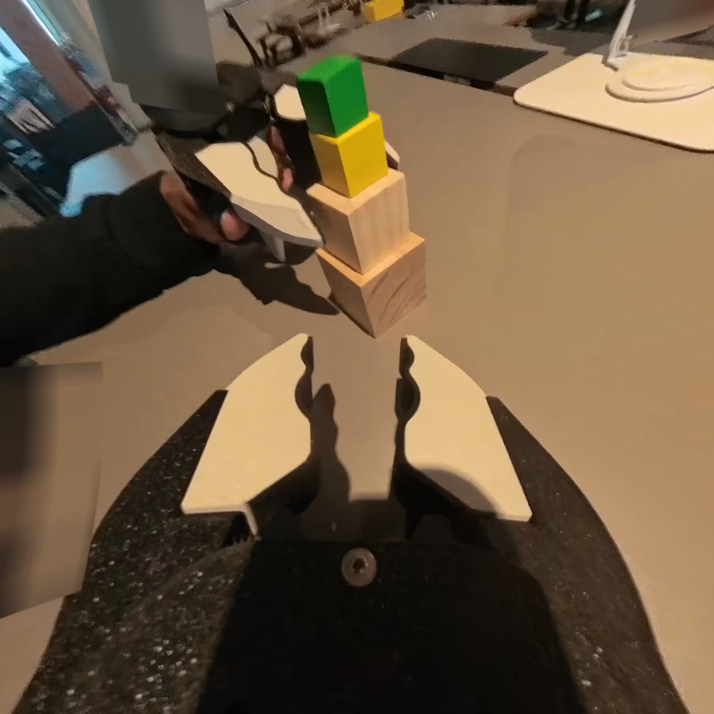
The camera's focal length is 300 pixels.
The spot at (x=32, y=214) lies at roughly 106 inches from the camera.
Seen from the camera, the spot at (x=245, y=446) lies at a depth of 3 inches.
The spot at (x=417, y=540) has a depth from the camera of 2 inches.
The z-distance from the camera to the spot at (x=278, y=87) is 8 inches.
The depth of the spot at (x=6, y=705) is 6 inches.
The spot at (x=483, y=373) lies at roughly 7 inches from the camera.
